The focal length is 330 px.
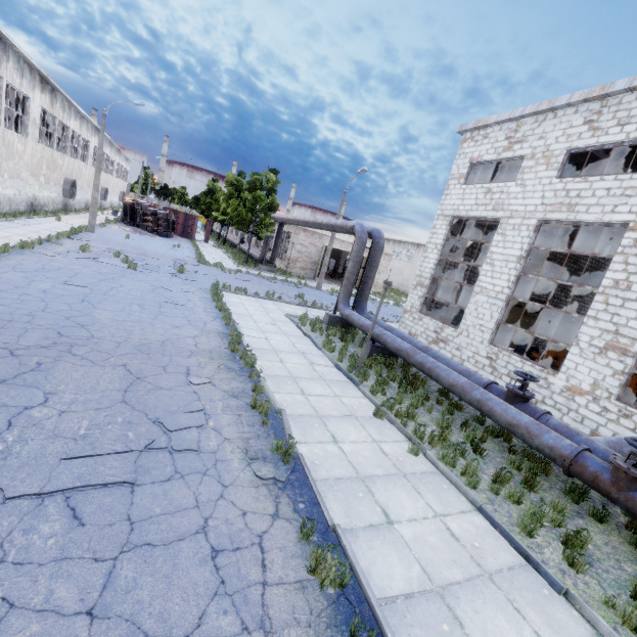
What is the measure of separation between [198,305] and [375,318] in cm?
788

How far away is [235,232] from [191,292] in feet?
172

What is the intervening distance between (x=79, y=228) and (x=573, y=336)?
37827mm

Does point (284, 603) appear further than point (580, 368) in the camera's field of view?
No

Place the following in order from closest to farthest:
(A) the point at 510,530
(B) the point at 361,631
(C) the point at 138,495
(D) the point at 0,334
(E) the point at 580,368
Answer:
(B) the point at 361,631 → (C) the point at 138,495 → (A) the point at 510,530 → (D) the point at 0,334 → (E) the point at 580,368

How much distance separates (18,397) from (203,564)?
176 inches

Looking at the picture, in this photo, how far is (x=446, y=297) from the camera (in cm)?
1914

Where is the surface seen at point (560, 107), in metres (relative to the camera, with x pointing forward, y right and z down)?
(12.39, 9.06, -7.88)

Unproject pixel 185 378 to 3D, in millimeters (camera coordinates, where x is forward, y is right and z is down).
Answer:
(7673, -3139, 1423)

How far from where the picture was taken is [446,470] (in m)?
6.73

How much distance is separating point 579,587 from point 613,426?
22.0 feet

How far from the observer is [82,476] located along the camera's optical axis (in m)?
4.34

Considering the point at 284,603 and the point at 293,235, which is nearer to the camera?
the point at 284,603

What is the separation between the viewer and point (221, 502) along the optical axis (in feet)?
15.1

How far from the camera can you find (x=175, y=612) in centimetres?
320

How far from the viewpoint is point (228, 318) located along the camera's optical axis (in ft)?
40.1

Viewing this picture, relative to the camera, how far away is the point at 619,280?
10074mm

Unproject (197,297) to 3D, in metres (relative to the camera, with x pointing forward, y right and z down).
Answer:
(15.28, -5.66, -1.00)

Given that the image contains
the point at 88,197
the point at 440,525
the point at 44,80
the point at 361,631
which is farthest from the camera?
the point at 88,197

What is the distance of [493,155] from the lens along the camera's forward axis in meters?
14.8

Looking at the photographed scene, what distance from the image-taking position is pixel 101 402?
6000 mm

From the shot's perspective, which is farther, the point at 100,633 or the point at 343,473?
the point at 343,473

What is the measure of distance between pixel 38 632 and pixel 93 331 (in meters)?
7.35
